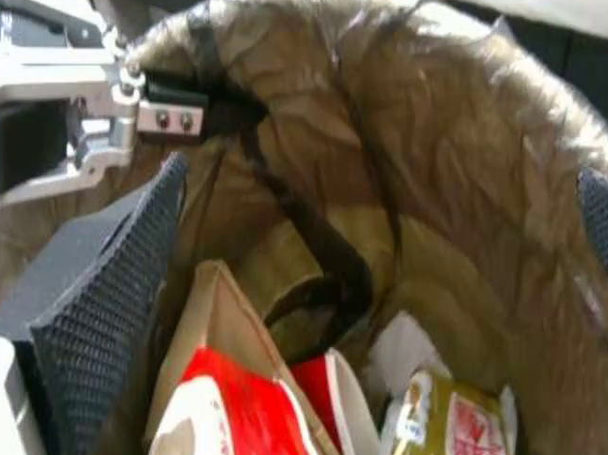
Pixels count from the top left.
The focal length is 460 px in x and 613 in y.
[request] Can you tell how far point (x=188, y=120) is from the camera (cm)? Tell me briefly.
[reply] Approximately 19.7 centimetres.
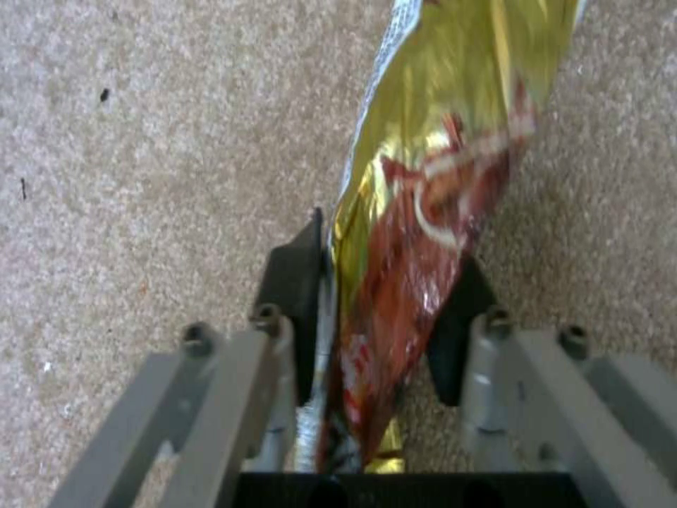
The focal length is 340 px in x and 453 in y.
[request] Can you tell how far point (x=80, y=437) is from the camera (cm)? Tell me briefly.
[reply] Approximately 14.8 centimetres.
